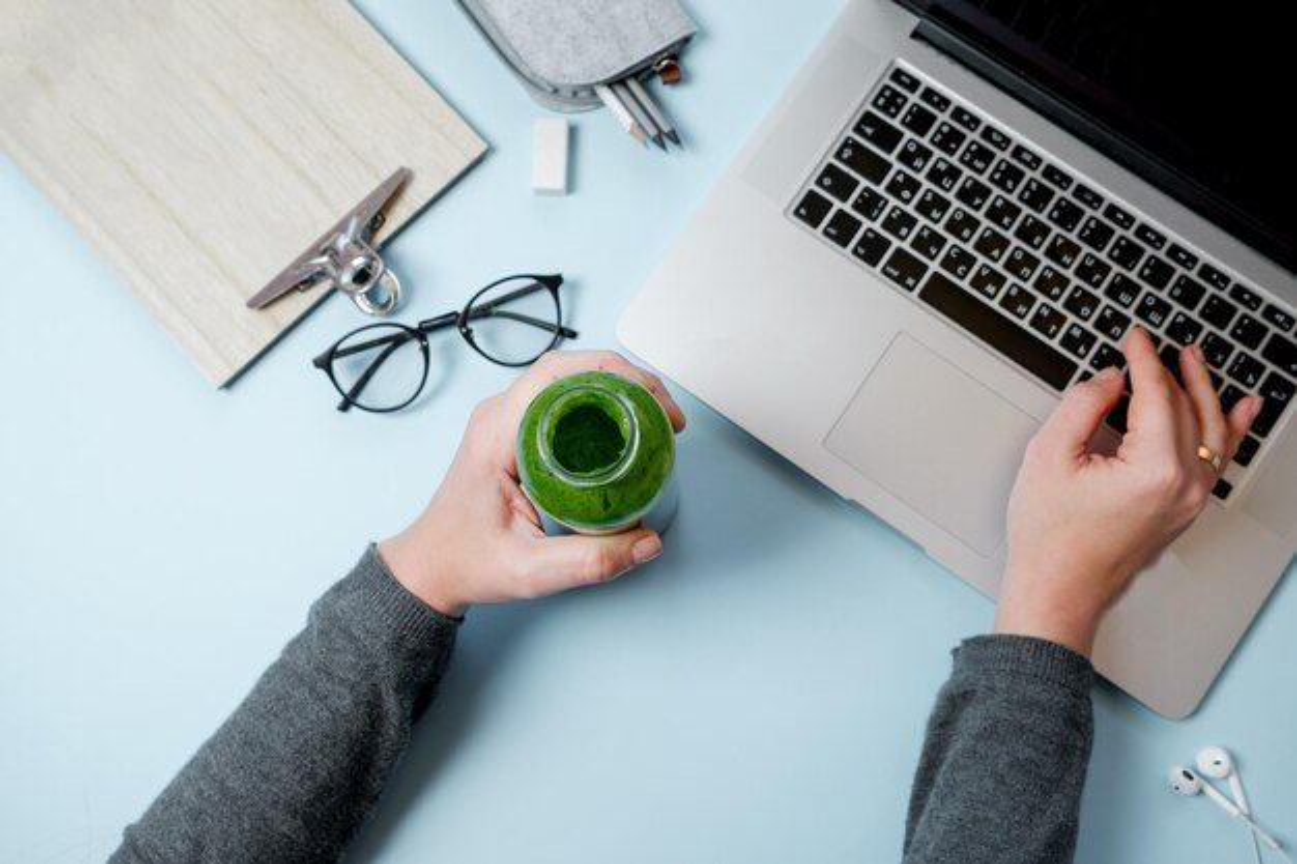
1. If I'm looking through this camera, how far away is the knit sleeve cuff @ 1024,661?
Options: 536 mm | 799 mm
799 mm
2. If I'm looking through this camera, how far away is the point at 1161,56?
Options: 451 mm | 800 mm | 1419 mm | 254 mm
800 mm
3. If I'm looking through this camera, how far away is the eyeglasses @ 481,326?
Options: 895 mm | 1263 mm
895 mm
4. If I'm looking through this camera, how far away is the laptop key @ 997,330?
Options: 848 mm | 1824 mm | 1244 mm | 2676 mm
848 mm
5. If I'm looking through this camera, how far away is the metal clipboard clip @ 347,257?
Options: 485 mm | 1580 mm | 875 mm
875 mm
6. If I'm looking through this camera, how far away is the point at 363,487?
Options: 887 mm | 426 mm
887 mm
